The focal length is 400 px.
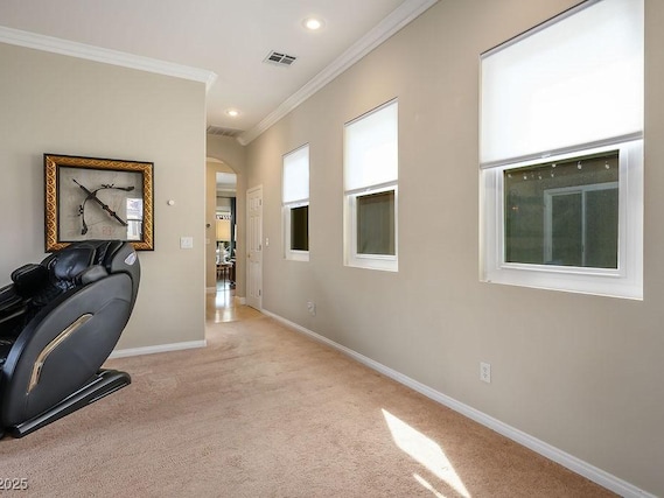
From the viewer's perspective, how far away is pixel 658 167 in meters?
1.68

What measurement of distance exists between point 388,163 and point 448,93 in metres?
0.84

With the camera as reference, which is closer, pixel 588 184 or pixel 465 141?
pixel 588 184

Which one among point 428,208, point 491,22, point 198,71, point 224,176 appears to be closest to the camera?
point 491,22

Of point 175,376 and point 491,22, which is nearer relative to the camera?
point 491,22

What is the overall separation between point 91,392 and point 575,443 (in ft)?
10.0

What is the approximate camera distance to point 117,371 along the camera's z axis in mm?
3242

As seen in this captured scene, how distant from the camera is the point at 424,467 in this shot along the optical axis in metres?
2.02

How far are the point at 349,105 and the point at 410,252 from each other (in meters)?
1.70

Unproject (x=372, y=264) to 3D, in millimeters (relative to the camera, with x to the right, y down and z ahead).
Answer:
(385, 142, 3726)

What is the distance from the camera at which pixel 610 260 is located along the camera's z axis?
1.94m

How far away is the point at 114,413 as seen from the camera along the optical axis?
2.66m

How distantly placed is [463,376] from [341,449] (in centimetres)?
97

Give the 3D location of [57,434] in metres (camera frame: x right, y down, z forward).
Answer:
(-1.63, 1.10, 2.37)

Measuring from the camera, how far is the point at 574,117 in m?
2.05

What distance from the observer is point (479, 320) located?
8.28 feet

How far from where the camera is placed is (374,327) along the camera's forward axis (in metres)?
3.57

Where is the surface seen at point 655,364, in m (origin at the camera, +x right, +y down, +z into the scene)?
(1.38, 0.49, 1.69)

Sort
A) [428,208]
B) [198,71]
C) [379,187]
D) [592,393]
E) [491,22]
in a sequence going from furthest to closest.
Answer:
[198,71] → [379,187] → [428,208] → [491,22] → [592,393]

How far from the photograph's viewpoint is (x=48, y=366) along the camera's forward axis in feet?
7.86

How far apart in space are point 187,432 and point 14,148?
118 inches

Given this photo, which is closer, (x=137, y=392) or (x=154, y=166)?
(x=137, y=392)

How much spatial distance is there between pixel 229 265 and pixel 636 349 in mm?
9780
